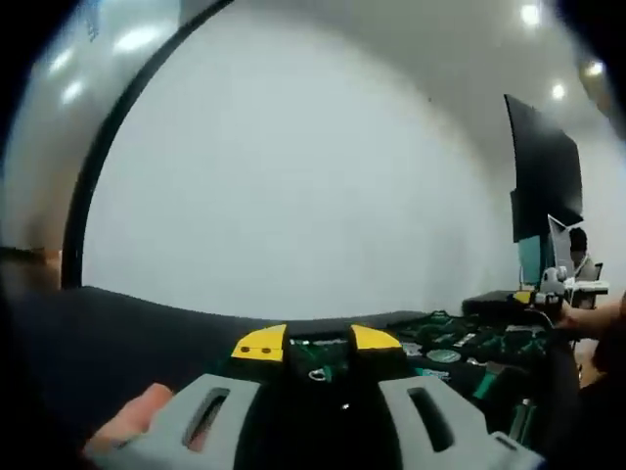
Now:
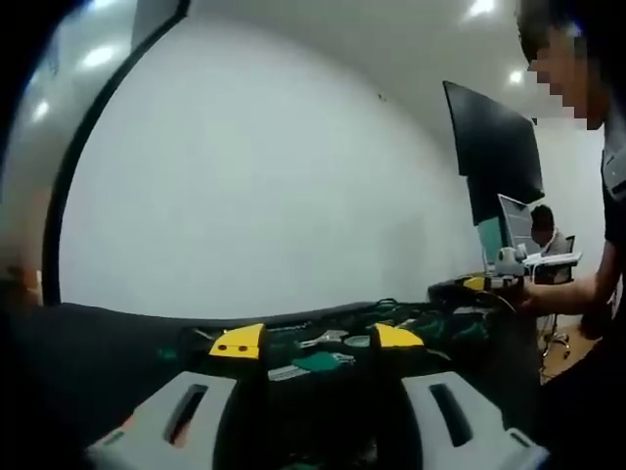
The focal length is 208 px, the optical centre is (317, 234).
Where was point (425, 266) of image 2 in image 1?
[464, 280]
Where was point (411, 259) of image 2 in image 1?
[452, 272]
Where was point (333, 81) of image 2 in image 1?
[386, 82]
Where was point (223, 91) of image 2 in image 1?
[281, 80]
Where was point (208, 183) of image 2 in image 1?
[266, 173]
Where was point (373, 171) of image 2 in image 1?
[425, 178]
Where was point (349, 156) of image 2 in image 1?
[404, 160]
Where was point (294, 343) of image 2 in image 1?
hidden
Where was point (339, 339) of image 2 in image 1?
[419, 352]
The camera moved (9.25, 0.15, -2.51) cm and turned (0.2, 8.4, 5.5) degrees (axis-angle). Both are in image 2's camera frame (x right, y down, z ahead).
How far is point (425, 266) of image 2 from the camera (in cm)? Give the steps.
Match in image 1: (464, 280)
Lens distortion: too large to triangulate
Depth by eye ≈ 124.6 cm
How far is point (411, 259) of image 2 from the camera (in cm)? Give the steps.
Match in image 1: (452, 272)
Lens distortion: too large to triangulate
Depth by eye ≈ 114.7 cm
